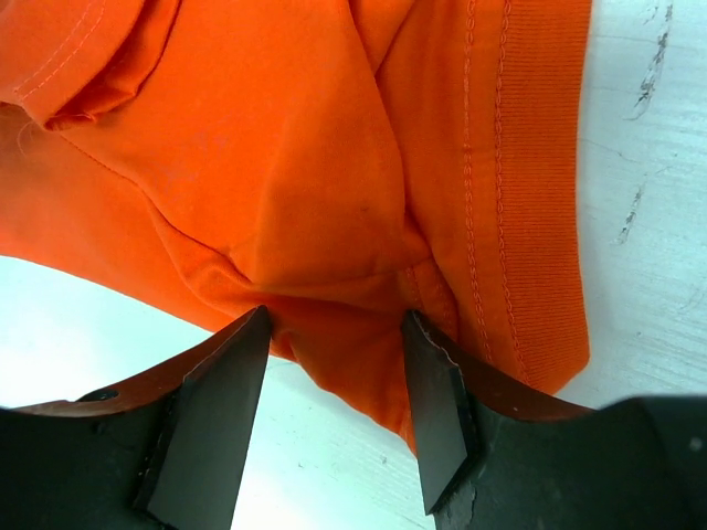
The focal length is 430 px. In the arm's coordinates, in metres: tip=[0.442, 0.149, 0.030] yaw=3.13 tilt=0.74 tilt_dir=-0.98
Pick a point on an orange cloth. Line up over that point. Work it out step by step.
Orange cloth: pixel (343, 165)
Where the gripper would land: (335, 319)
Error right in the image ≈ 0.008 m
Error up in the image ≈ 0.052 m
Image right, in the arm's axes = (cos(yaw), sin(yaw)) = (cos(3.13), sin(3.13)) = (-1.000, 0.012)
Image up, in the arm's axes = (-sin(yaw), cos(yaw)) = (-0.012, -1.000)
Move = error right · image right + error up · image up = 0.008 · (-1.000, 0.012) + 0.052 · (-0.012, -1.000) = (-0.009, -0.052) m
Target = tip + move = (0.442, 0.149) + (-0.009, -0.052) = (0.433, 0.097) m
Length of the move = √((-0.009)² + (-0.052)²) = 0.053 m
Lined up to begin with (within 0.02 m)? 0.053 ≥ 0.02, so no
